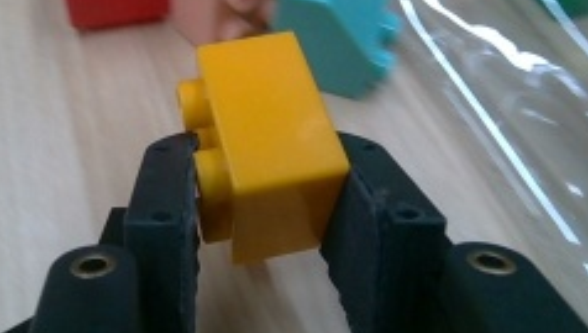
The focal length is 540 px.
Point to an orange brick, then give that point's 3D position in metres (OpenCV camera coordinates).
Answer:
(268, 139), at (-0.004, -0.004, 0.087)

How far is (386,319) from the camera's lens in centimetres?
7.9

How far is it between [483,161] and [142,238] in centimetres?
10.9

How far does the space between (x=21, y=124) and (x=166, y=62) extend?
1.77 inches

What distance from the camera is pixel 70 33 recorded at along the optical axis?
0.156 m

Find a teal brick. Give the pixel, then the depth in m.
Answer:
[334,11], 0.132 m

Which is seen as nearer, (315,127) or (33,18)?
(315,127)

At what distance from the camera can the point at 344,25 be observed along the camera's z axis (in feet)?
0.443

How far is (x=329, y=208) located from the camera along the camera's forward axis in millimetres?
92

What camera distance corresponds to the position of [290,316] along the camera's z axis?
0.399ft

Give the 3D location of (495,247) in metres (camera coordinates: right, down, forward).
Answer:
(0.026, 0.011, 0.075)

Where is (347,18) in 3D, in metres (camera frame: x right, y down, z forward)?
(0.013, -0.037, 0.137)

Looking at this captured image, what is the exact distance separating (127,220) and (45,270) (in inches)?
2.39

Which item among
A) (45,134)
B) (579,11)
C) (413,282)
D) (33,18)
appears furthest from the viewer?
(579,11)

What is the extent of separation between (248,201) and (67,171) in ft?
0.226

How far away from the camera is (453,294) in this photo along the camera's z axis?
0.230 feet

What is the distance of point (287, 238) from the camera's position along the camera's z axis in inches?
3.76

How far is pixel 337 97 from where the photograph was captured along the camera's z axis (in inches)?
6.18

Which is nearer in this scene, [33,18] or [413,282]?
[413,282]
